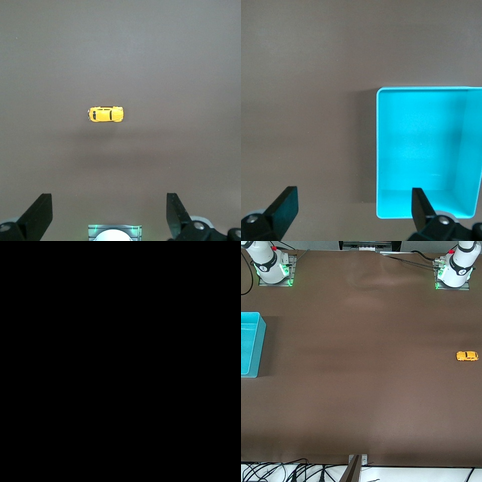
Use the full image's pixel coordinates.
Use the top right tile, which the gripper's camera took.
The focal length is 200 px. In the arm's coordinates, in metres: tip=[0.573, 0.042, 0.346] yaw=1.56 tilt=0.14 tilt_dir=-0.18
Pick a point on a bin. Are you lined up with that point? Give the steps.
Bin: pixel (481, 150)
Going straight down, the gripper lands at: (366, 109)
Gap right in the picture ≈ 0.260 m
Gap up in the picture ≈ -0.077 m
Picture right, in the arm's axes = (cos(yaw), sin(yaw)) = (cos(1.56), sin(1.56)) = (0.011, 1.000)
Picture up, in the arm's axes = (-sin(yaw), cos(yaw)) = (-1.000, 0.011)
Move = gap right · picture right + gap up · picture up = 0.260 · (0.011, 1.000) + (-0.077) · (-1.000, 0.011) = (0.080, 0.259) m
New position = tip + move = (0.573, 0.042) + (0.080, 0.259) = (0.653, 0.301) m
Length of the move = √(0.080² + 0.259²) = 0.271 m
Lined up (within 0.02 m)? 0.271 ≥ 0.02, so no
